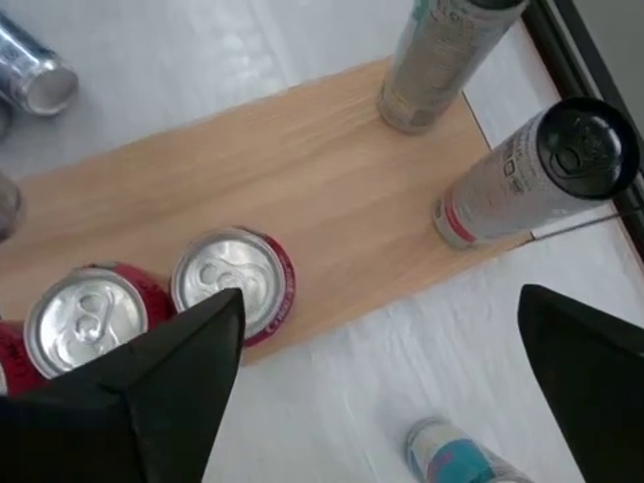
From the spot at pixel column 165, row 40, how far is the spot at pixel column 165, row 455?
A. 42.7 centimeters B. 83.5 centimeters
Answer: A.
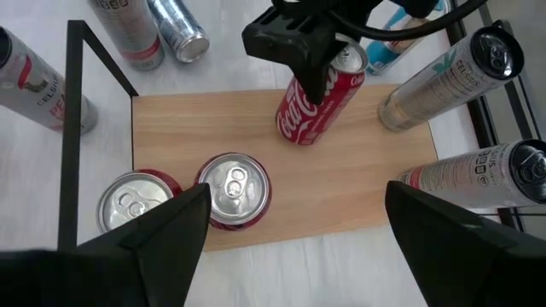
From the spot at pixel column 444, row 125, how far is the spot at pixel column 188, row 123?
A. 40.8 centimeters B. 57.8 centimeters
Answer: A.
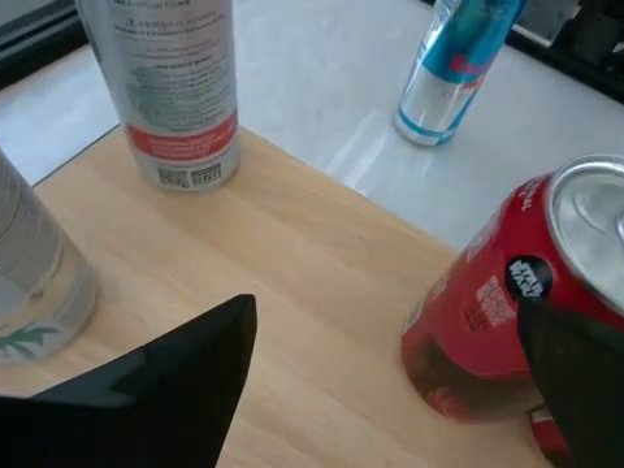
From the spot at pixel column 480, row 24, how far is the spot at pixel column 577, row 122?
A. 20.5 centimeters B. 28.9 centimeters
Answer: A.
